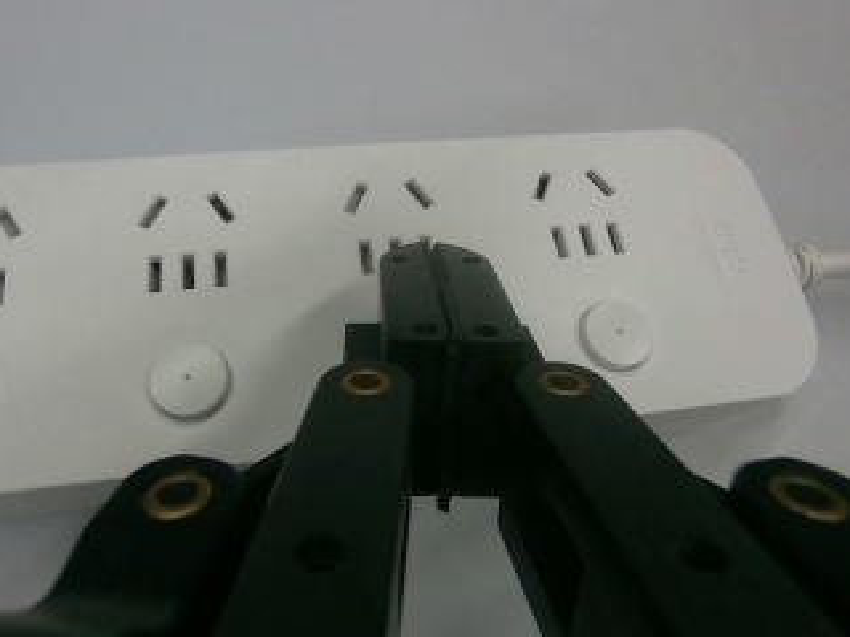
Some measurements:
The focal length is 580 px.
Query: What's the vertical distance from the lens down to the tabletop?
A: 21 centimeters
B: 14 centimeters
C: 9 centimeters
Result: B
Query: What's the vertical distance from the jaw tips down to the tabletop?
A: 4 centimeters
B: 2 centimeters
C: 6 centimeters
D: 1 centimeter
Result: A
